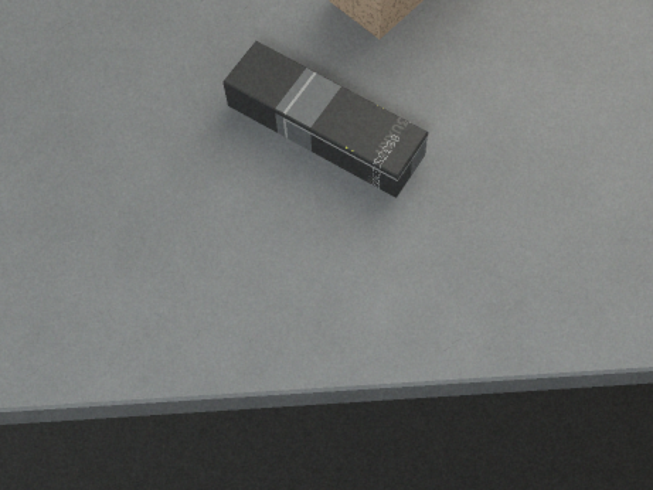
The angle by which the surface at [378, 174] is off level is 89 deg.
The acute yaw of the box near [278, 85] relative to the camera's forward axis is 54 deg.
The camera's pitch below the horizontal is 66 deg.
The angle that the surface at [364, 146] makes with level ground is 1 deg.
